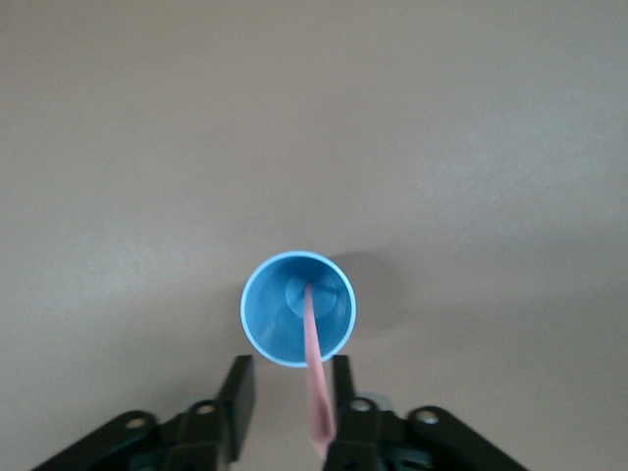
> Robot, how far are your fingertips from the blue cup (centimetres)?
about 16.1 cm
